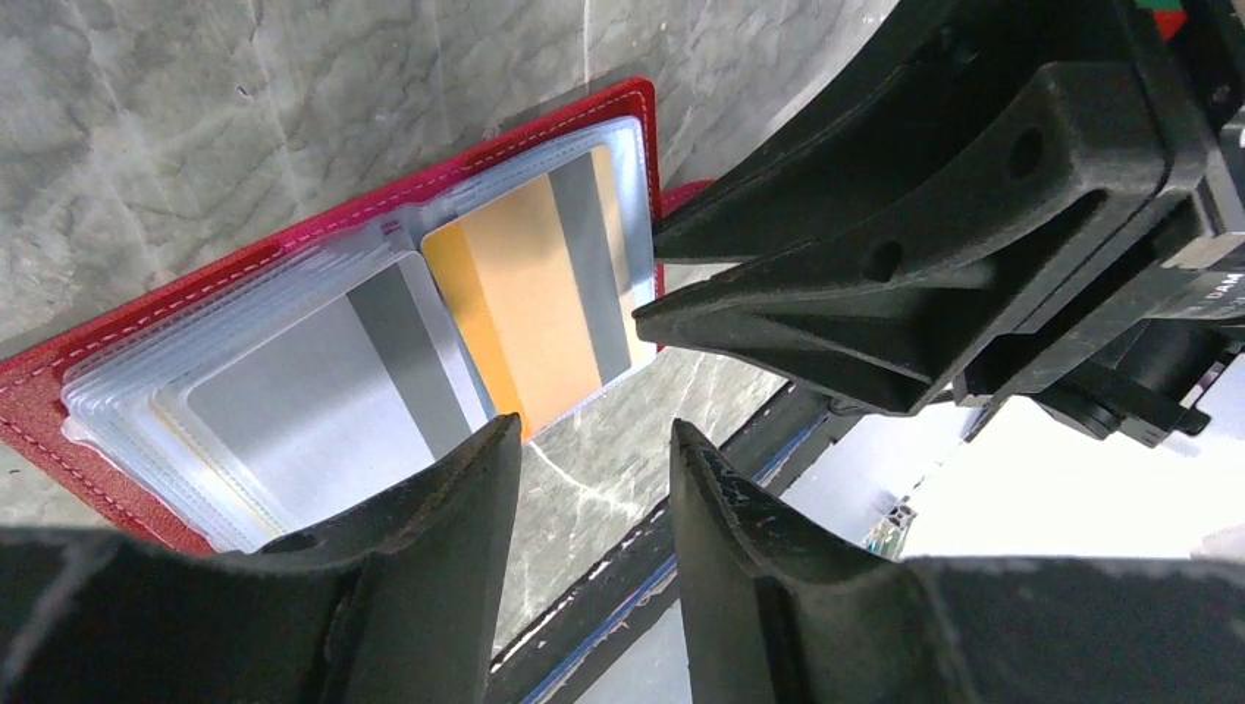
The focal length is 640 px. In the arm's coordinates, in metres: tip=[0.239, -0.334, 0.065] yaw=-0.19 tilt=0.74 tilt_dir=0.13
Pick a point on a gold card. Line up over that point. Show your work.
Gold card: at (536, 301)
Where the gripper would land: (497, 345)
Offset right in the image ≈ 0.013 m
Offset up in the image ≈ 0.010 m
Image right, in the arm's axes = (cos(yaw), sin(yaw)) = (cos(-0.19), sin(-0.19)) = (0.982, -0.189)
Image up, in the arm's axes = (-sin(yaw), cos(yaw)) = (0.189, 0.982)
Move = offset right * image right + offset up * image up = 0.013 * (0.982, -0.189) + 0.010 * (0.189, 0.982) = (0.015, 0.007) m
New position = tip + move = (0.239, -0.334) + (0.015, 0.007) = (0.254, -0.327) m
Distance to move = sqrt(0.015^2 + 0.007^2) = 0.017 m
Lined up before moving (within 0.02 m)? 0.017 < 0.02, so yes
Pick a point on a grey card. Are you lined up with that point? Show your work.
Grey card: at (316, 398)
Where the gripper would land: (497, 345)
Offset right in the image ≈ -0.048 m
Offset up in the image ≈ 0.013 m (measured in the arm's xy plane; from this camera angle, the point appears below the landing spot)
Image right, in the arm's axes = (cos(yaw), sin(yaw)) = (cos(-0.19), sin(-0.19)) = (0.982, -0.189)
Image up, in the arm's axes = (-sin(yaw), cos(yaw)) = (0.189, 0.982)
Move = offset right * image right + offset up * image up = -0.048 * (0.982, -0.189) + 0.013 * (0.189, 0.982) = (-0.045, 0.022) m
New position = tip + move = (0.239, -0.334) + (-0.045, 0.022) = (0.194, -0.312) m
Distance to move = sqrt((-0.045)^2 + 0.022^2) = 0.050 m
Lined up (within 0.02 m)? 0.050 >= 0.02, so no
